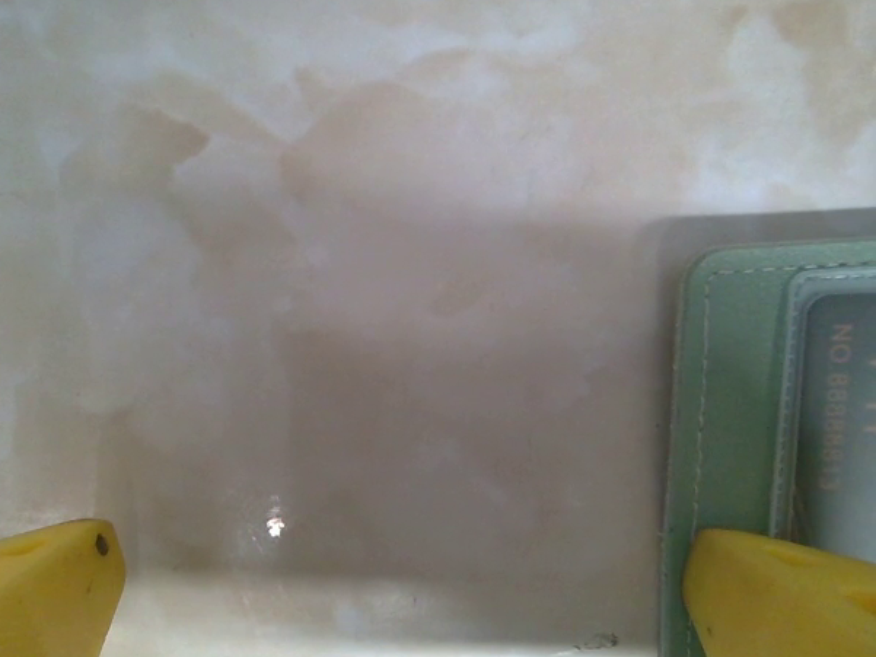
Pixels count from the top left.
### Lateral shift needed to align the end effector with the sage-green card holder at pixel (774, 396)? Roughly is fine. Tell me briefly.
Maybe 5 centimetres to the right.

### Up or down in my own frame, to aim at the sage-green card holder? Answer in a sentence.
Shift up, then it points at the sage-green card holder.

